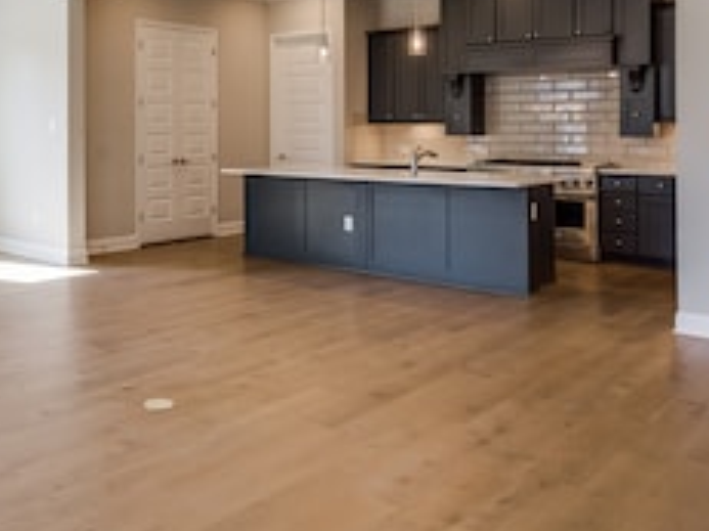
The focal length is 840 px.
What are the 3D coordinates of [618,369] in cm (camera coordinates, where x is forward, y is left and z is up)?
(488, -123, -47)

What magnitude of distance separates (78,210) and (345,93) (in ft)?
11.3

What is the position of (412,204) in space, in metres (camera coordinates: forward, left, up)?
(7.06, -0.40, 0.52)

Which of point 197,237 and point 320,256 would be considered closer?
point 320,256

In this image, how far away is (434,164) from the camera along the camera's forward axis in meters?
9.33

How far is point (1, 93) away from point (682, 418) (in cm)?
627

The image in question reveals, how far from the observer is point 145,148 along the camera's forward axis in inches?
333

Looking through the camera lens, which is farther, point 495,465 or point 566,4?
point 566,4

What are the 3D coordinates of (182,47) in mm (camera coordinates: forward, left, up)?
(8711, 1837, 2348)

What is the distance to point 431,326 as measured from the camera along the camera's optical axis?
5599 mm

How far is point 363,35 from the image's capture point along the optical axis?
379 inches

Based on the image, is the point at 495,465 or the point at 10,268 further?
the point at 10,268

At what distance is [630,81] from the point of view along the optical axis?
8202mm

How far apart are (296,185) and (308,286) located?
1361mm

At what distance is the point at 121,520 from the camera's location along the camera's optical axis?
2763 mm

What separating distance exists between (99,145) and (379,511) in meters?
5.83

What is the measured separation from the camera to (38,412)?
11.8 feet

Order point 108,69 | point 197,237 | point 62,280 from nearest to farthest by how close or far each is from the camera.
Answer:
point 62,280 → point 108,69 → point 197,237

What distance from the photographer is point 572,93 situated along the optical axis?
8900 mm

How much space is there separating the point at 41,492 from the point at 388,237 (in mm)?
4664

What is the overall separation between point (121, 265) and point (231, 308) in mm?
2045

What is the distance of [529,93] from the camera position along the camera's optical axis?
914 cm

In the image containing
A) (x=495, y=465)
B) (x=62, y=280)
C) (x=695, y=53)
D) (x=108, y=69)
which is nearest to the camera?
(x=495, y=465)
